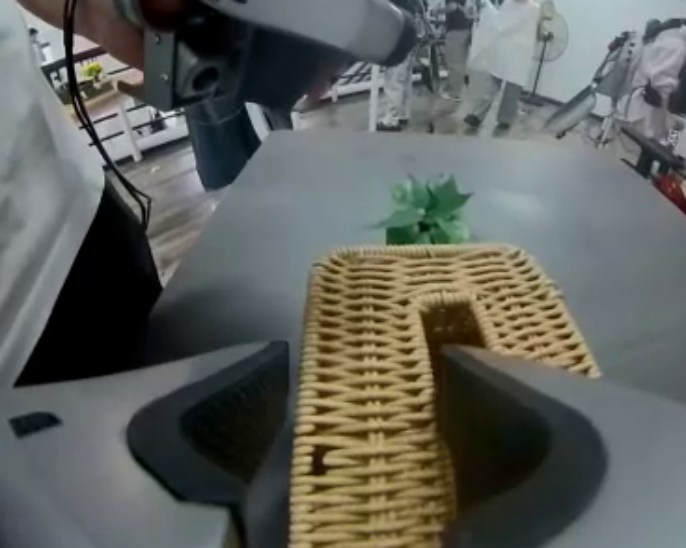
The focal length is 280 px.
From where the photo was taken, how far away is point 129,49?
11.4cm

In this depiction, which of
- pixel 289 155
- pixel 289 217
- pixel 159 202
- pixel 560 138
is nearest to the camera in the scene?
pixel 289 217

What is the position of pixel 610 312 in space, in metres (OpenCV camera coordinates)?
(0.255, 0.052, 0.212)

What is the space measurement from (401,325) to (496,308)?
0.05 metres

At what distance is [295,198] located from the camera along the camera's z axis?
351 mm

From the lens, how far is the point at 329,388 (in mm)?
104

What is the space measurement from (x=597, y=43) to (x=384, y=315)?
4927mm

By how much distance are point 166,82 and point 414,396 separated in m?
0.20

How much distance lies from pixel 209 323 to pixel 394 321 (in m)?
0.18

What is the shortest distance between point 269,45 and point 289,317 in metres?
0.20

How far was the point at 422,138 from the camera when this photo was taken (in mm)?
477

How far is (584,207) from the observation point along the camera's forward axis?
323 millimetres

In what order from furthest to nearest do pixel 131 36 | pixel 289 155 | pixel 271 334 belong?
pixel 289 155, pixel 271 334, pixel 131 36

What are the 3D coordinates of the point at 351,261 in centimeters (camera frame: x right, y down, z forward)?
(0.4, -0.6, 14.7)

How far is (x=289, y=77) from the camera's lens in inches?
5.30

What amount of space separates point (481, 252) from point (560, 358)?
0.229 ft

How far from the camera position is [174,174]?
1809 mm

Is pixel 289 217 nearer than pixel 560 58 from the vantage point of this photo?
Yes

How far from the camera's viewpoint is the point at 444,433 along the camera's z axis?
114 millimetres

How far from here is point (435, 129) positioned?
7.802ft

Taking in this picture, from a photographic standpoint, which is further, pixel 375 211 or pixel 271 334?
pixel 375 211

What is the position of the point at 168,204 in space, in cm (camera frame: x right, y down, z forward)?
(-110.9, -39.6, 159.0)

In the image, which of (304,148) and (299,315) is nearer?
(299,315)
